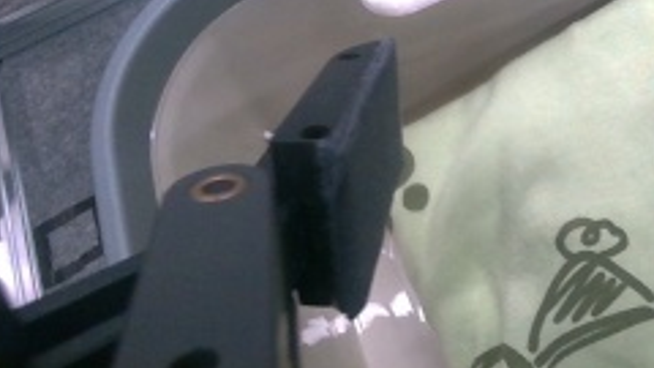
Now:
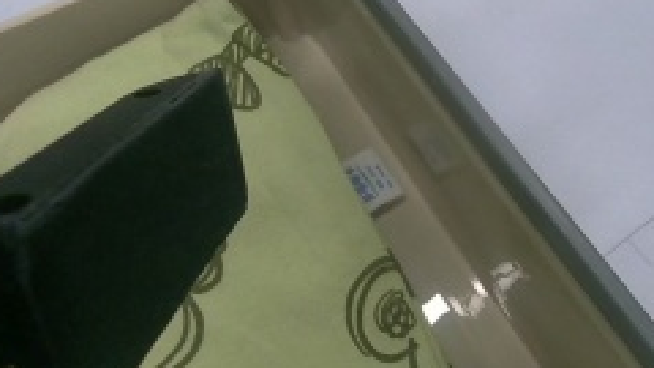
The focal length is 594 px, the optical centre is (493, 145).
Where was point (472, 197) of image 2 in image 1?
out of view
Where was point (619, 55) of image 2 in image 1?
out of view
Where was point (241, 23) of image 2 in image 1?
out of view
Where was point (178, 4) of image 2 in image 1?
out of view
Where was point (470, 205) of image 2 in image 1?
out of view
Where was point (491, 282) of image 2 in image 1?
out of view
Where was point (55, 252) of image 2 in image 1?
on the gripper
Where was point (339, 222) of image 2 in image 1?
out of view
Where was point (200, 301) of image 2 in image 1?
out of view
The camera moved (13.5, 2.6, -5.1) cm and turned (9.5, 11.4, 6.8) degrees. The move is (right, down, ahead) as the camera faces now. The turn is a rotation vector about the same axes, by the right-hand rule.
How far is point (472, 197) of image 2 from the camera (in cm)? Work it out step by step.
In image 1: out of view, so can't triangulate
Depth ≈ 17.8 cm
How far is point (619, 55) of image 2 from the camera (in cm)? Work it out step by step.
In image 1: out of view, so can't triangulate
Depth ≈ 27.2 cm
